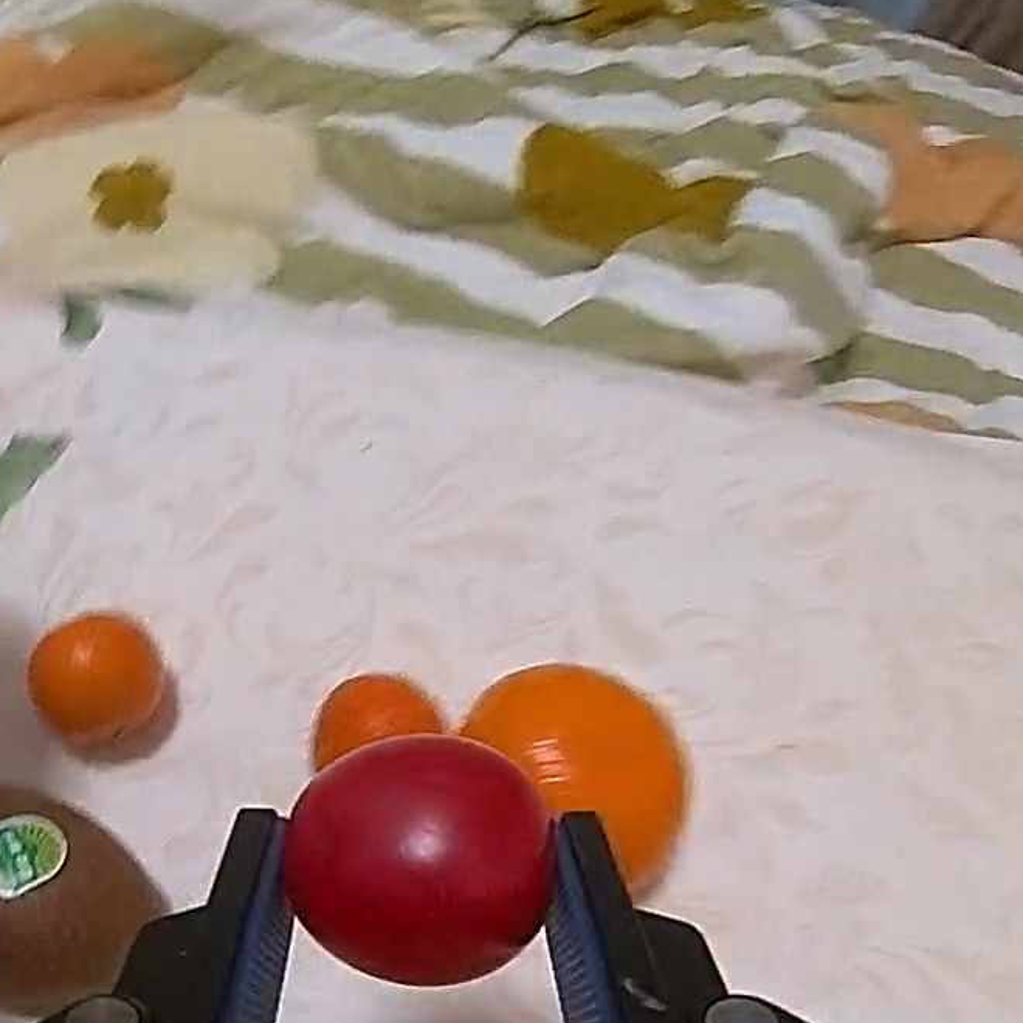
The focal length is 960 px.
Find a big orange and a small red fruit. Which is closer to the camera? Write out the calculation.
Big orange: pixel (594, 744), depth ≈ 20.8 cm
Small red fruit: pixel (413, 862), depth ≈ 10.1 cm
Comparison: 10.1 < 20.8
Closer to the camera: small red fruit
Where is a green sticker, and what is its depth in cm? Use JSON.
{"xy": [17, 856], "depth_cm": 19.6}
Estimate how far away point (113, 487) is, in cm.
30.6
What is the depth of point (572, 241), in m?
0.651
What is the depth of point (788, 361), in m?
0.542
